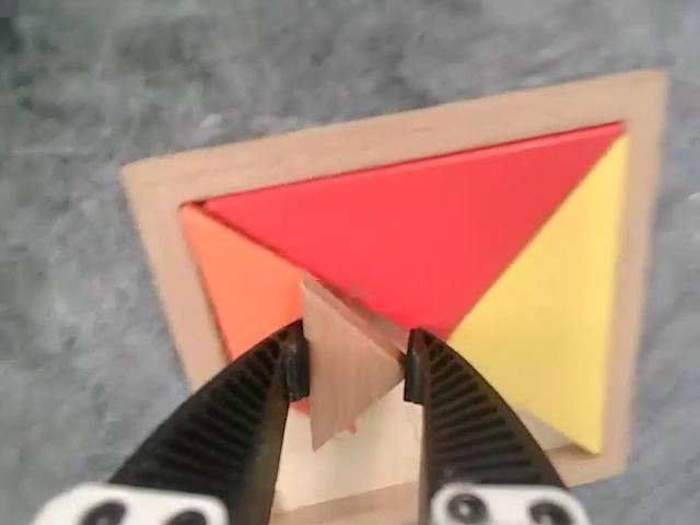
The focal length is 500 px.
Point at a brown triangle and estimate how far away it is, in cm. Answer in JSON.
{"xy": [356, 363], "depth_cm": 12.0}
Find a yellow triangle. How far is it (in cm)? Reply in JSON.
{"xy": [536, 334], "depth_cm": 14.7}
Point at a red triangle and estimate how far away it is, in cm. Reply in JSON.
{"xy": [413, 237], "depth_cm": 12.9}
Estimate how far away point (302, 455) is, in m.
0.157
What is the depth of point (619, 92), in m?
0.125
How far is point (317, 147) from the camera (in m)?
0.117
